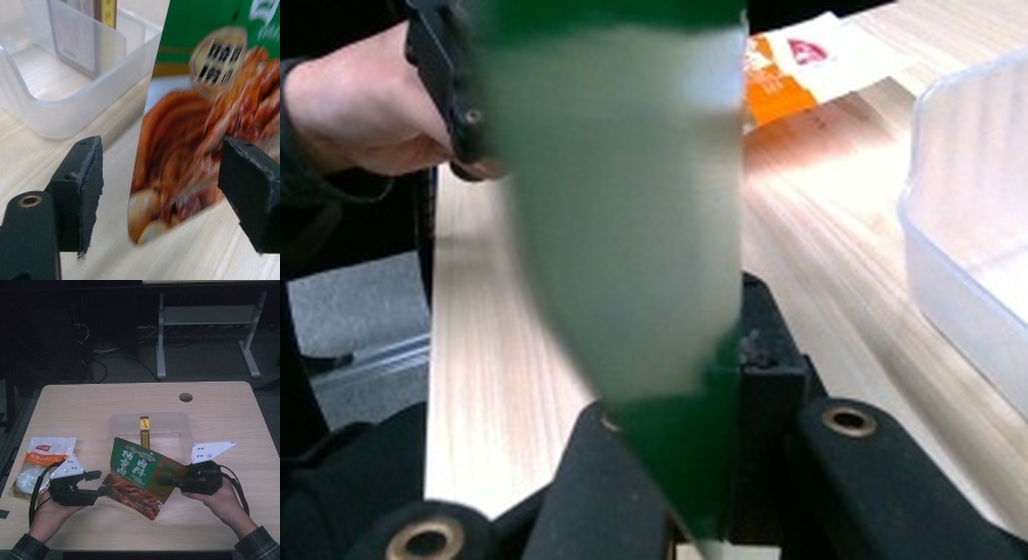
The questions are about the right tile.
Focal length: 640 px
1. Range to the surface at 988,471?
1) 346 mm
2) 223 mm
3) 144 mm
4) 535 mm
2)
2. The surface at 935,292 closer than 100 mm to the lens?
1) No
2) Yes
1)
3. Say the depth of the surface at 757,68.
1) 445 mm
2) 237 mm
1)
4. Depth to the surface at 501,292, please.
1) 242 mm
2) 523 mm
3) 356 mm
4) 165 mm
3)
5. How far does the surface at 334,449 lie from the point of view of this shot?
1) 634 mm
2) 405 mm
2)
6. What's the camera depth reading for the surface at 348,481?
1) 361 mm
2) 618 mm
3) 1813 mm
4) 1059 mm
1)
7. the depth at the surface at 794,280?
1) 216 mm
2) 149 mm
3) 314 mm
3)
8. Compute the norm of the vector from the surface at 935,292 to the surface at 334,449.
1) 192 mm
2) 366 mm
2)
